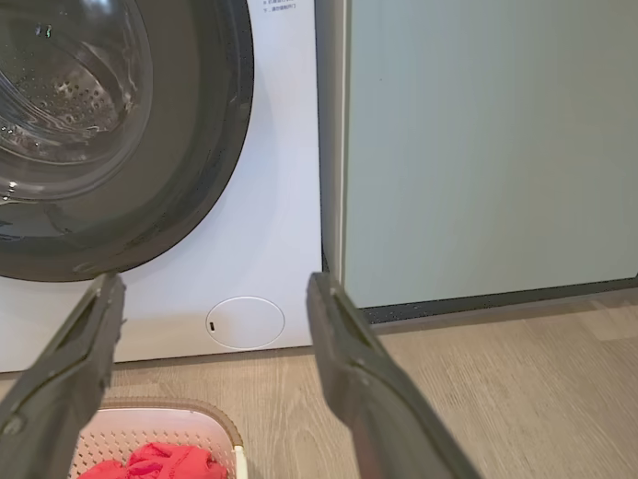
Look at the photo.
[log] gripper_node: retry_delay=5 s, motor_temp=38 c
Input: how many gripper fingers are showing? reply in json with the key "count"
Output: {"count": 2}
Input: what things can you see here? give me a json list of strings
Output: ["washing machine", "cabinet panel", "basket", "red cloth", "wood-look floor", "gripper fingers"]
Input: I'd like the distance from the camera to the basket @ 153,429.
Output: 0.495 meters
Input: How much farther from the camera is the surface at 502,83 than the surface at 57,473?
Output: 0.453 meters
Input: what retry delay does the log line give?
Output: the retry delay is 5 s.
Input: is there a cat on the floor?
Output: no, no cat in view
